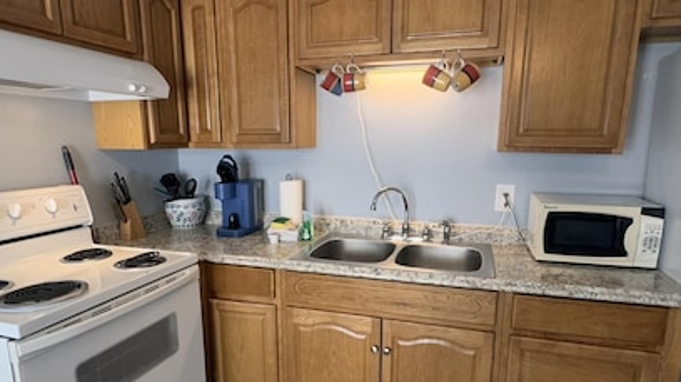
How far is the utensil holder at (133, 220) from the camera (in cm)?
229.9
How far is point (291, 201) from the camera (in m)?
2.363
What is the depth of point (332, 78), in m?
2.092
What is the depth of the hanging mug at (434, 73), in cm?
191.2
